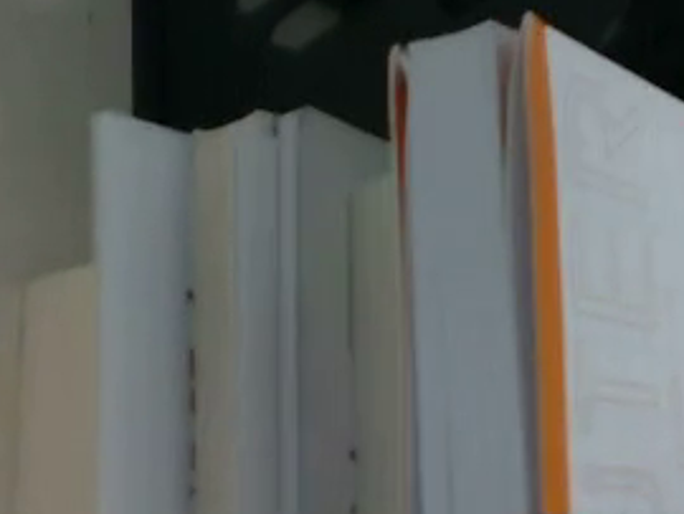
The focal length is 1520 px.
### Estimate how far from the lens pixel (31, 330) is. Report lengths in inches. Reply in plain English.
Roughly 11.0 inches from the viewpoint.

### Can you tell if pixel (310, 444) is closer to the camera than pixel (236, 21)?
yes

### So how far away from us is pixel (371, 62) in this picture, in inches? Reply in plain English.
It's roughly 10.9 inches from the lens.

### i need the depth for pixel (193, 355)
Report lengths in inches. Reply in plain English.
Around 9.8 inches.

